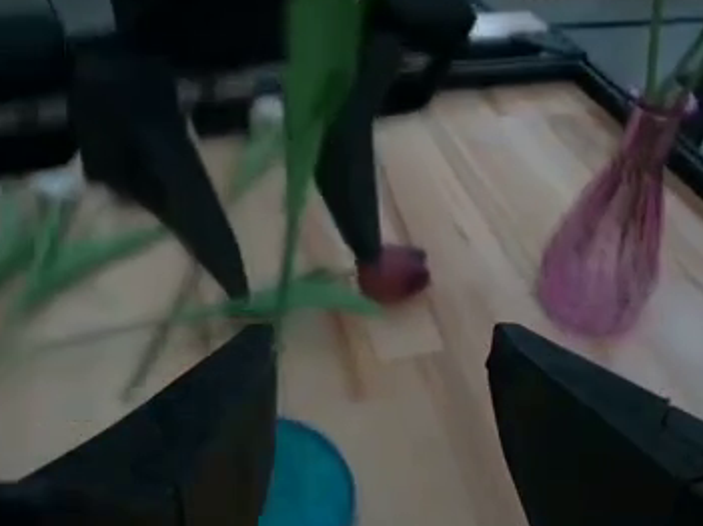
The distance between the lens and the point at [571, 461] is 8.0 centimeters.
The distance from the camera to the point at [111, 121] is 20.2 centimeters.
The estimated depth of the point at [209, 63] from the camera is 22.3 centimeters.
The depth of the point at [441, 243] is 45.1 centimeters.
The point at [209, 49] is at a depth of 22.2 centimeters.
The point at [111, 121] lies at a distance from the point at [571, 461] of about 17.4 centimeters.
